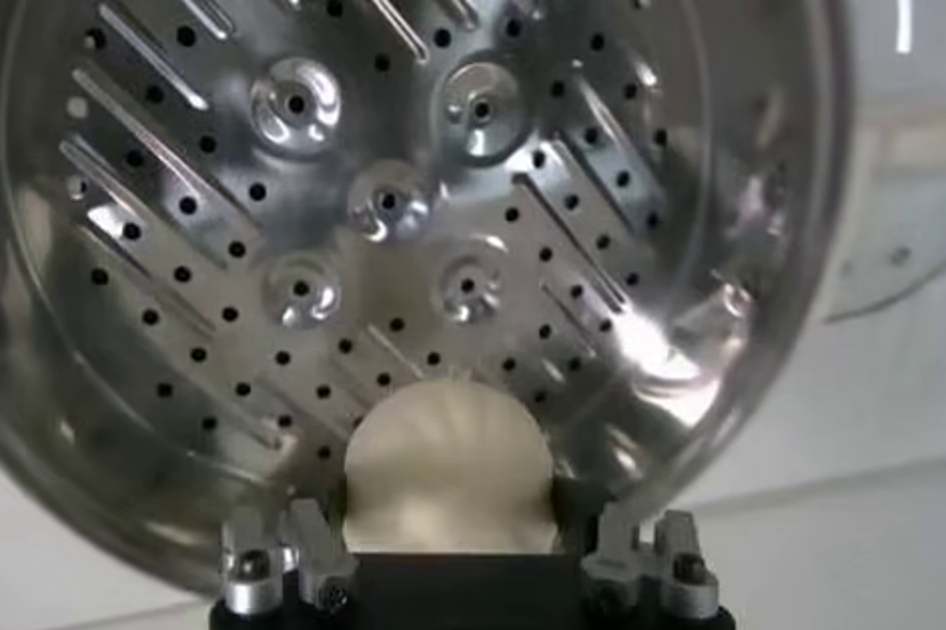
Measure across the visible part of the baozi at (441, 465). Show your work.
Physical span ≈ 7.4 cm
Opposite edges: (345, 469), (551, 462)
Apparent span = √((551 - 345)² + (469 - 462)²) = 206 px
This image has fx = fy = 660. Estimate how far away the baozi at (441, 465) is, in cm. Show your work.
Depth = focal length × physical span / apparent span = 660 × 7.4 / 206 = 23.7 cm
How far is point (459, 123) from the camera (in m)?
0.26
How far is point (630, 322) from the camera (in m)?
0.31
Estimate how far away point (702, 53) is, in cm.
26.1
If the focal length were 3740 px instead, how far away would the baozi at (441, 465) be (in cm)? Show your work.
Depth = focal length × physical span / apparent span = 3740 × 7.4 / 206 = 134.3 cm
